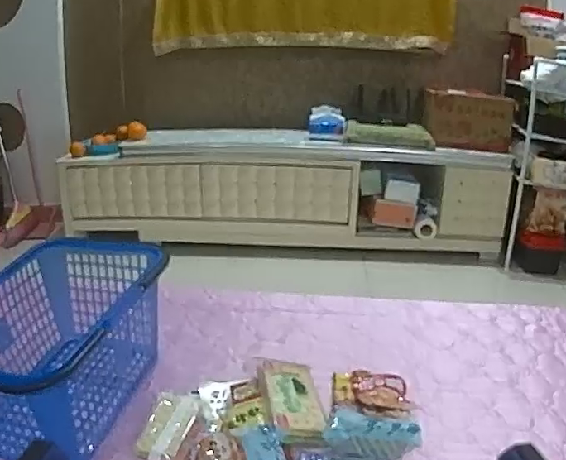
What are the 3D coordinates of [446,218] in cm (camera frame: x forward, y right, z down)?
(178.3, 59.1, -5.0)

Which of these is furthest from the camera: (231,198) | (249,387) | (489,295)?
(231,198)

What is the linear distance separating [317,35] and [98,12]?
0.914 m

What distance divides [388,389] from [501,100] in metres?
1.508

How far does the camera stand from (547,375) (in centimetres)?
52.0

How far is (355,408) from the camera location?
465 millimetres

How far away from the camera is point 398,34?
1.814 m

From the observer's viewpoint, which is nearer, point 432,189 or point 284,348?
point 284,348

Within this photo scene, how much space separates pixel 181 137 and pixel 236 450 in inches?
64.11

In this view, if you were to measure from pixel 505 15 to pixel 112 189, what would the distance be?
5.526 feet

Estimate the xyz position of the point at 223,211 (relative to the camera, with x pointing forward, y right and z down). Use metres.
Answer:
(1.821, -0.212, -0.068)

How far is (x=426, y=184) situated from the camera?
1.815 meters

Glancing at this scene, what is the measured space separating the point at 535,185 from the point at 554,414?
54.77 inches

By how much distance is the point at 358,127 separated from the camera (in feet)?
5.717

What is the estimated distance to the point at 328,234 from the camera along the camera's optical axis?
1.826 meters

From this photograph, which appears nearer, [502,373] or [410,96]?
[502,373]

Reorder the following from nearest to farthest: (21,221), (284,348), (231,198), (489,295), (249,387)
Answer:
(249,387) < (284,348) < (489,295) < (231,198) < (21,221)

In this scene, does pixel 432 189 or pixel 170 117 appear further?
pixel 170 117

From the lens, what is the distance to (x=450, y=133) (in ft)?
5.701

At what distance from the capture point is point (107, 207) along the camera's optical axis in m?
1.833

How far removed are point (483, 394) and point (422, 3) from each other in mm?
1675

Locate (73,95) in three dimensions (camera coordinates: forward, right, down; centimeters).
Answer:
(205.0, -91.1, -61.3)

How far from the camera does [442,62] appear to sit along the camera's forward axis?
189.9 centimetres
